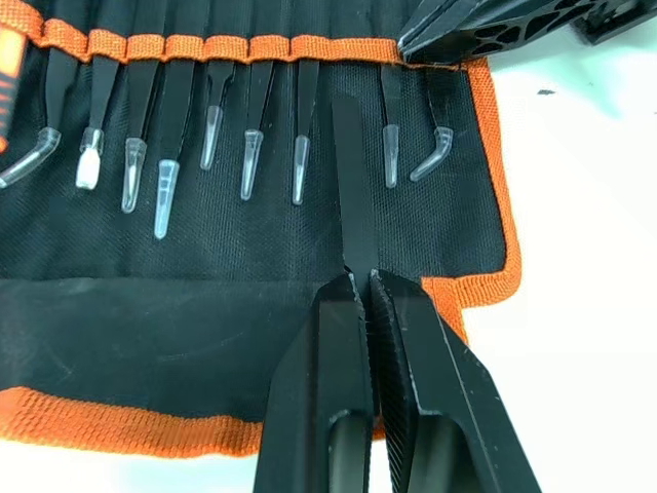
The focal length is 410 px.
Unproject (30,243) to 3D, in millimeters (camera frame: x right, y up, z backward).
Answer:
(-94, 1, -126)

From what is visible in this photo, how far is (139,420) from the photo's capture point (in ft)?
0.354

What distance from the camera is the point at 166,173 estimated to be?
13.4cm

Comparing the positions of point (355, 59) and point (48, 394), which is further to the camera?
point (355, 59)

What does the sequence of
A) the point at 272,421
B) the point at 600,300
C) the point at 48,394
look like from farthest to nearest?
the point at 600,300 > the point at 48,394 > the point at 272,421

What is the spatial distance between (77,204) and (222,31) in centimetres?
8.3

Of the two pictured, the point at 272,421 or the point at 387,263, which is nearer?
the point at 272,421

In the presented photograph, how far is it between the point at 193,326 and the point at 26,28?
0.375 ft

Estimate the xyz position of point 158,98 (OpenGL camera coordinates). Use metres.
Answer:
(-0.061, 0.053, -0.144)

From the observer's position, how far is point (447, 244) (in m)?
0.136

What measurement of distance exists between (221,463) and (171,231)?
72 mm

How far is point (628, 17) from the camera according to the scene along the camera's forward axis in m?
0.152

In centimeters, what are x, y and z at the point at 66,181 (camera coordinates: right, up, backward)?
(-8.7, 2.1, -13.2)

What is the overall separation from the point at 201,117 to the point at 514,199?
0.116 meters

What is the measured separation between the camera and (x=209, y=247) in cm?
13.2

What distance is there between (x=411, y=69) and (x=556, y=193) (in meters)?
0.072

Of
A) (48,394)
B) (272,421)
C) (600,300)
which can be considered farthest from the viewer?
(600,300)

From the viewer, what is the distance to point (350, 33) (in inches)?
6.09

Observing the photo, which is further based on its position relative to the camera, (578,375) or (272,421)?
(578,375)

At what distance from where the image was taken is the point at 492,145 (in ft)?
0.488

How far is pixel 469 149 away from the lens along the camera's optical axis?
0.147 metres

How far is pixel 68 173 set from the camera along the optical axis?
132 mm

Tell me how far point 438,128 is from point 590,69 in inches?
3.07
